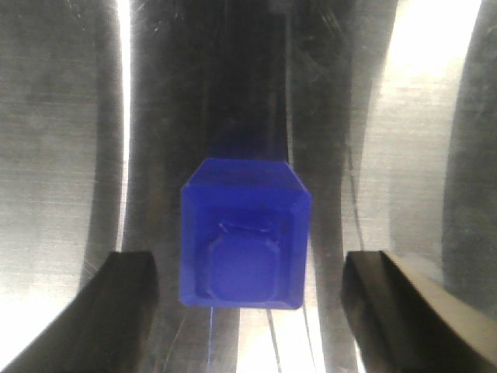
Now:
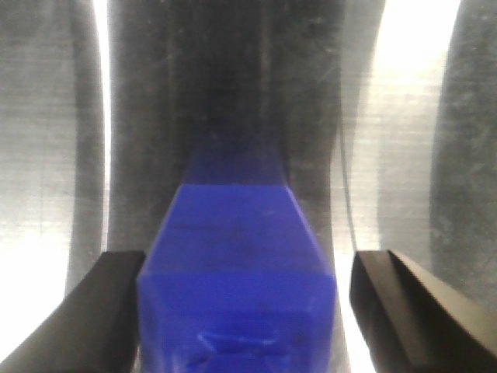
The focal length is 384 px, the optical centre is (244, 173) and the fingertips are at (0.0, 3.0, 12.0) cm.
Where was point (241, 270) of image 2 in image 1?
[246, 187]
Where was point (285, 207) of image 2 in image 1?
[283, 169]
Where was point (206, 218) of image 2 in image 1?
[223, 172]
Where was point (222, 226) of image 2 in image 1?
[235, 174]
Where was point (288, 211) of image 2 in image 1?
[285, 170]
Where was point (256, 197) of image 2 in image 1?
[261, 166]
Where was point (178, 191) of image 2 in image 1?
[203, 161]
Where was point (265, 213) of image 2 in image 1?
[267, 170]
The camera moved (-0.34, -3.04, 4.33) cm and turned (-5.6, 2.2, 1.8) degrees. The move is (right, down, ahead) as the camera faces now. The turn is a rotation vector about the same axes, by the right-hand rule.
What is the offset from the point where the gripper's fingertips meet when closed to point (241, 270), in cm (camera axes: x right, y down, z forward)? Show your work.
In image 1: (246, 187)
Lens distortion: small
With the camera's turn undone = (246, 187) rotated by (5.6, -2.2, -1.8) degrees = (231, 150)
Shift in y = 150 - 270 = -120 px
Pixels from centre = 150 - 173 = -23 px
Depth = (focal length * move down - pixels from centre * move ahead) / shift = (384 * (-3.04) - (-23) * 4.33) / (-120) = (-1167.36 - (-99.59)) / (-120) = -1067.77 / (-120) = 8.9 cm
Right of the camera = (x - centre x) * depth / focal length = (241 - 244) * 8.9 / 384 = -0.1 cm
Down from the camera = (y - centre y) * depth / focal length = (270 - 173) * 8.9 / 384 = 2.2 cm
From the fingertips = (right, down, depth) - fingertips = (-0.1, 2.2, 8.9) - (0.0, 3.0, 12.0) = (-0.1, -0.8, -3.1) cm
Would the fingertips close on that exact spot? no
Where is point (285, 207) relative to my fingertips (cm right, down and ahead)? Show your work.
In image 1: (283, 169)
Lens distortion: small
With the camera's turn undone = (283, 169) rotated by (5.6, -2.2, -1.8) degrees = (268, 130)
Shift in y = 130 - 207 = -77 px
Pixels from centre = 130 - 173 = -43 px
Depth = (focal length * move down - pixels from centre * move ahead) / shift = (384 * (-3.04) - (-43) * 4.33) / (-77) = (-1167.36 - (-186.19)) / (-77) = -981.17 / (-77) = 12.7 cm
Right of the camera = (x - centre x) * depth / focal length = (285 - 244) * 12.7 / 384 = 1.4 cm
Down from the camera = (y - centre y) * depth / focal length = (207 - 173) * 12.7 / 384 = 1.1 cm
From the fingertips = (right, down, depth) - fingertips = (1.4, 1.1, 12.7) - (0.0, 3.0, 12.0) = (1.4, -1.9, 0.7) cm
Would the fingertips close on that exact spot? maybe
